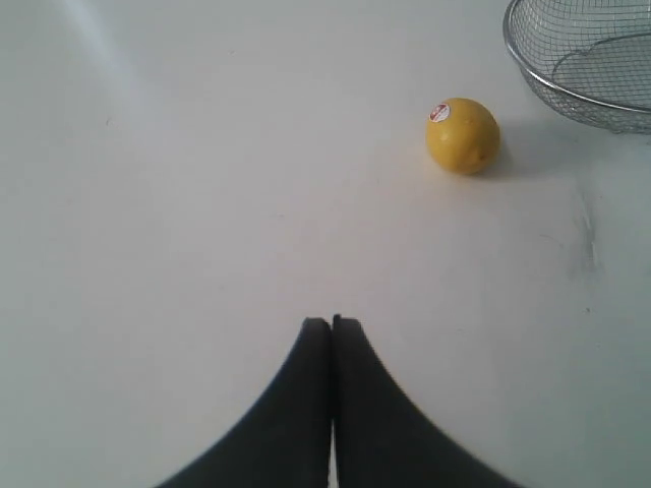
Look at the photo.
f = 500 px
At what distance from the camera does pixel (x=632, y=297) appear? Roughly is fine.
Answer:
about 0.34 m
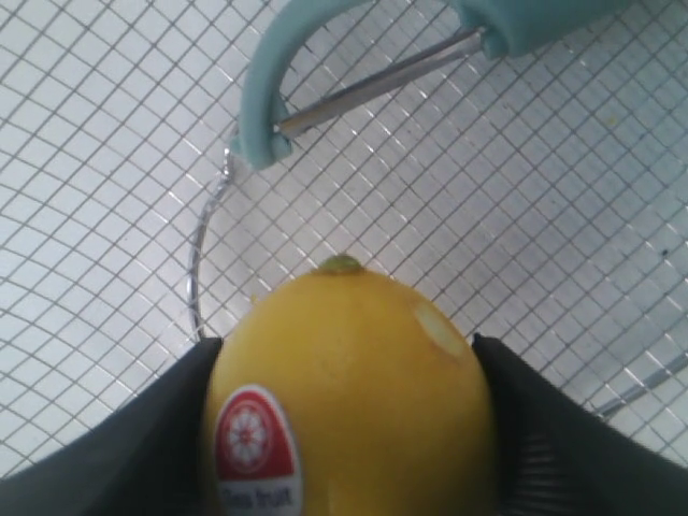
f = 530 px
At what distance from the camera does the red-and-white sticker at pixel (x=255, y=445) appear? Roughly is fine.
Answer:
about 0.09 m
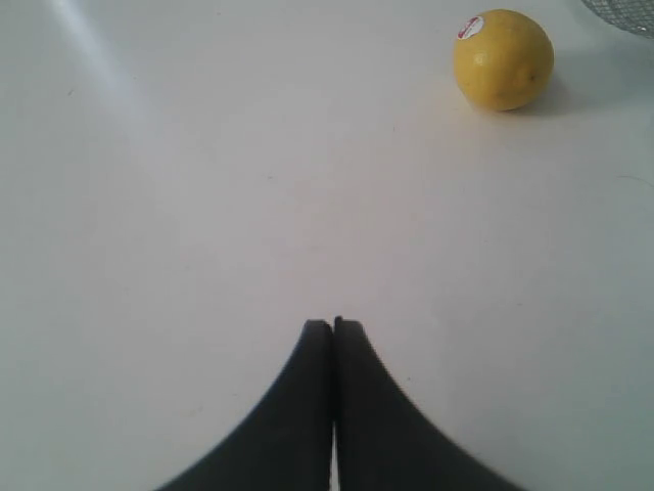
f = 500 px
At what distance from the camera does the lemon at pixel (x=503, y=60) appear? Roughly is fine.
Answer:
about 0.29 m
